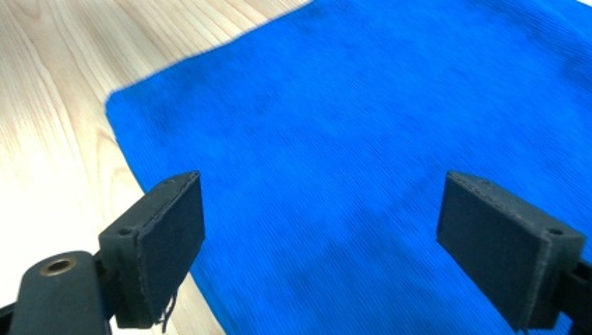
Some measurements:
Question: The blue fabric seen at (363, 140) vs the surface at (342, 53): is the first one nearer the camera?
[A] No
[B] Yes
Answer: [B] Yes

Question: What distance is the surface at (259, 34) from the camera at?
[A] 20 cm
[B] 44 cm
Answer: [A] 20 cm

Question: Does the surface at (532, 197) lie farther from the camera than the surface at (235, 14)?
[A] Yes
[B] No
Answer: [B] No

